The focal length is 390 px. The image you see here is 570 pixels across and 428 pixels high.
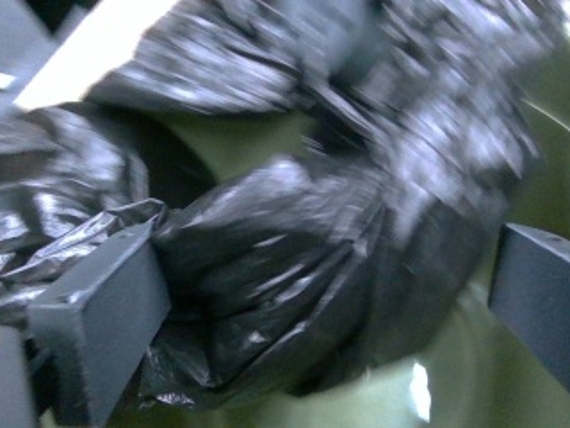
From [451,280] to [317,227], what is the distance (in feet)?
0.126

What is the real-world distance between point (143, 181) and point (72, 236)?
0.089ft

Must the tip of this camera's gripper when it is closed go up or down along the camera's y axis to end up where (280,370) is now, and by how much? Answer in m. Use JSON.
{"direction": "down", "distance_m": 0.030}

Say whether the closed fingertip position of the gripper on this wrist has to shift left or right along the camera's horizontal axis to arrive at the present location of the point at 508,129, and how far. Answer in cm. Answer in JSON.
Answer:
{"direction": "right", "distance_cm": 4.4}

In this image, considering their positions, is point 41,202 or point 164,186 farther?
point 164,186

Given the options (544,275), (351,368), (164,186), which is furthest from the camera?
(164,186)

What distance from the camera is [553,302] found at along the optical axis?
7.7 cm

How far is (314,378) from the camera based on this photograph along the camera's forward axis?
10.4 cm

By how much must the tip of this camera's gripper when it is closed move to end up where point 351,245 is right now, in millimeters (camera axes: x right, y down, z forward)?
(2, -1, -27)

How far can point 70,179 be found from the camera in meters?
0.108

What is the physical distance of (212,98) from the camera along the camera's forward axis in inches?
4.15

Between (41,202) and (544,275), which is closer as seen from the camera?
(544,275)

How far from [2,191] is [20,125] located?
0.025m

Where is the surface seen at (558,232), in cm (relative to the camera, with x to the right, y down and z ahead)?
(11.6, 0.8, 16.0)

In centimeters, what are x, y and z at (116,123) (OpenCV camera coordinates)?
(-5.3, -2.8, 12.3)

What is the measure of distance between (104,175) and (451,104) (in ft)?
0.314

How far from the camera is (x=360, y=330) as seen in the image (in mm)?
108

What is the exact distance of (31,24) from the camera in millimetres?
1769

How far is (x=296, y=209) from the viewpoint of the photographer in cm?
8.7

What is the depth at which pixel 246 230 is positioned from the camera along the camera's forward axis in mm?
87

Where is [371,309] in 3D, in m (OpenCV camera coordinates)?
(0.022, 0.024, 0.097)

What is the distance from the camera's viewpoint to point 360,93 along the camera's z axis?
0.106 metres

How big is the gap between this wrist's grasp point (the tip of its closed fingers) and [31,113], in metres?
0.100

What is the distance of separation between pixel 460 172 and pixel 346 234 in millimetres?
34

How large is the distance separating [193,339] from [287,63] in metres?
0.082

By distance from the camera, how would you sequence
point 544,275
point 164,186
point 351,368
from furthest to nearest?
point 164,186 → point 351,368 → point 544,275

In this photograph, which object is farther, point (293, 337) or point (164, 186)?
point (164, 186)
